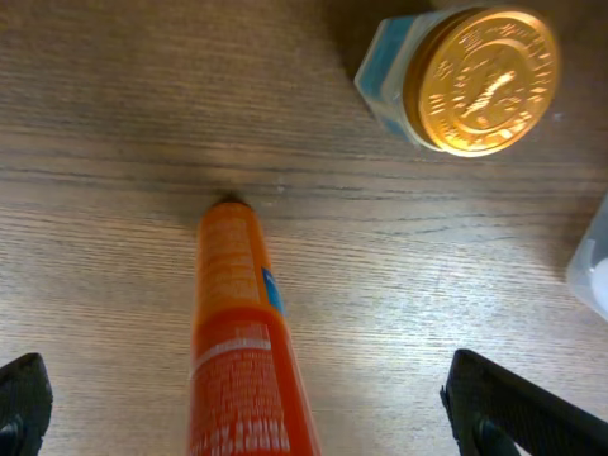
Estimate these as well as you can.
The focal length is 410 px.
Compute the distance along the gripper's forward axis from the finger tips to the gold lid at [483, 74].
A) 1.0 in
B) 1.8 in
B

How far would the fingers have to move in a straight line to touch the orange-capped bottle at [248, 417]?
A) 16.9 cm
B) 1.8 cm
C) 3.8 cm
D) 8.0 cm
B

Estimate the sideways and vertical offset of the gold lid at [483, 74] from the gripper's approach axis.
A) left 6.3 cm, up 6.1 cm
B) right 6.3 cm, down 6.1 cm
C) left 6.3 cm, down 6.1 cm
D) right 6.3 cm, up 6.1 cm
D

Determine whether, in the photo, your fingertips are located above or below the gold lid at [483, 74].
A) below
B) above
A

